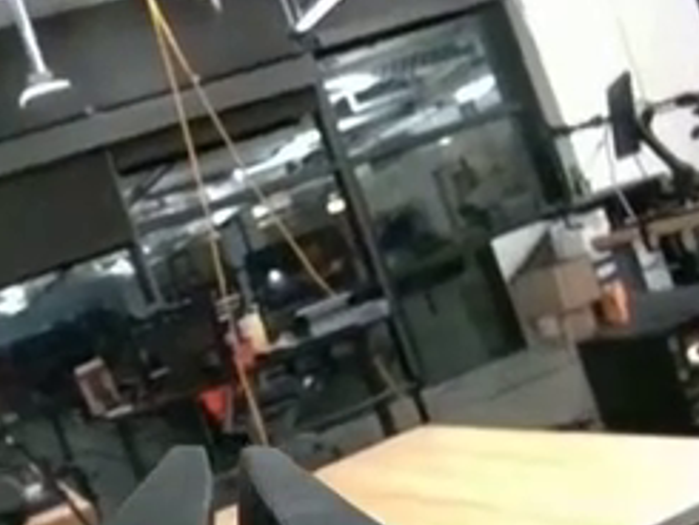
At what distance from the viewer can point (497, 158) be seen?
524.7cm

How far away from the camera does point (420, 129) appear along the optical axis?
512.7 cm

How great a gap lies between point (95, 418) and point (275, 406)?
888 mm

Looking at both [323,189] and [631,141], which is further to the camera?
[323,189]

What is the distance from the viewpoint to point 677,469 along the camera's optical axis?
17.54 inches

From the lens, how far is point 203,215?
465.9cm

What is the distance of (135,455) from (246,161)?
1585 millimetres

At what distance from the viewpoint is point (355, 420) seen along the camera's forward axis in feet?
15.464

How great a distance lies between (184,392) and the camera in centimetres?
445.9

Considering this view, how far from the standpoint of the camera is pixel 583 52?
534.6 centimetres

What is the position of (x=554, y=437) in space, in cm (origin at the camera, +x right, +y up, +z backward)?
(11.6, -10.3, -57.1)

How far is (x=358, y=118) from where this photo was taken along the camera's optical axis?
5.021m

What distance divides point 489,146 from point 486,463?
4779 mm

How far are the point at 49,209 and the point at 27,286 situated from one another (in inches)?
15.67

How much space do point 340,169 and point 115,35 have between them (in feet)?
4.402

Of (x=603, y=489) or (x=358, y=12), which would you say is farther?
(x=358, y=12)

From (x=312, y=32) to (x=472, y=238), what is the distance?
4.458ft

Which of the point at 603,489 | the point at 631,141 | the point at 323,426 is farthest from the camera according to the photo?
the point at 323,426

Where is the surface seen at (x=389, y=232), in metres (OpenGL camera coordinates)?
(0.182, 0.148, -4.984)

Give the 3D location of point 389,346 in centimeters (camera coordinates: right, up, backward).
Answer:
(18.3, -43.2, -485.0)

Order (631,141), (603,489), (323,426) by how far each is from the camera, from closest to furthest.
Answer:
(603,489)
(631,141)
(323,426)

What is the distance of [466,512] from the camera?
1.578 feet
